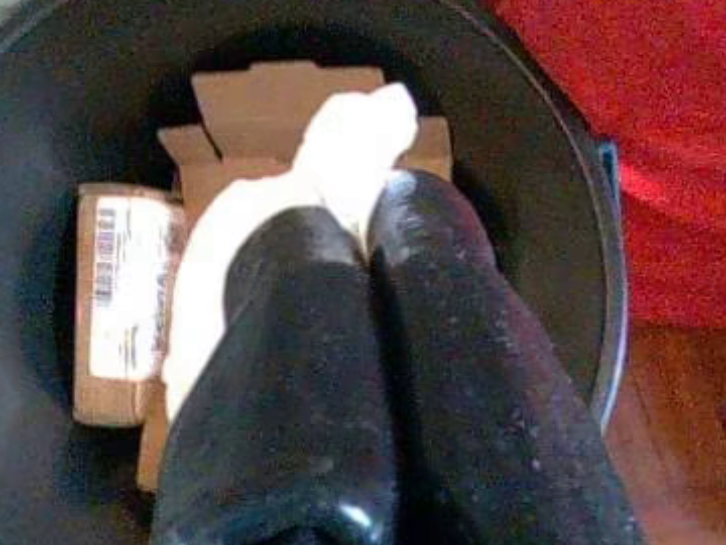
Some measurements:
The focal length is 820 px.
How far is the white label at (124, 297) away from the white paper at (303, 186)? Use inches. Round it. Format: JSON -> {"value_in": 13}
Out of the white label at (124, 297) and the point at (493, 67), which one is the farther away? Format: JSON -> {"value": "white label at (124, 297)"}
Checking: how far is the point at (23, 3) from my camera right now? Use inches. Round it. Format: JSON -> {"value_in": 13}
Camera distance of the point at (688, 202)? Use inches. Round it. Format: JSON -> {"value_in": 14}
What's the spatial distance between the point at (87, 370) and the point at (688, 202)? Use inches. Round it. Format: JSON -> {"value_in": 12}
